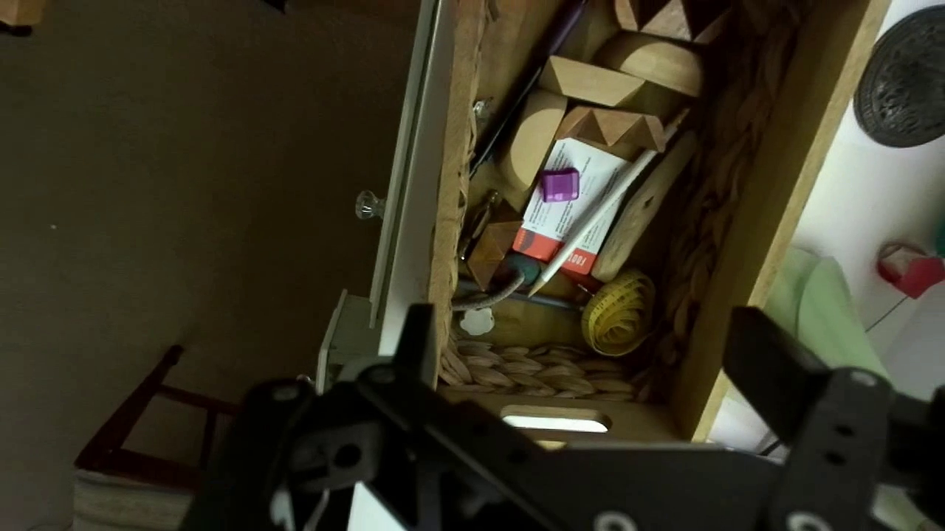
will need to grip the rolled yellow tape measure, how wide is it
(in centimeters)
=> 7.0 cm
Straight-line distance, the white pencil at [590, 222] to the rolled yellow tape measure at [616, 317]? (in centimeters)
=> Somewhere around 7.9 cm.
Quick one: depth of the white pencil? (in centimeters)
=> 39.8 cm or so.
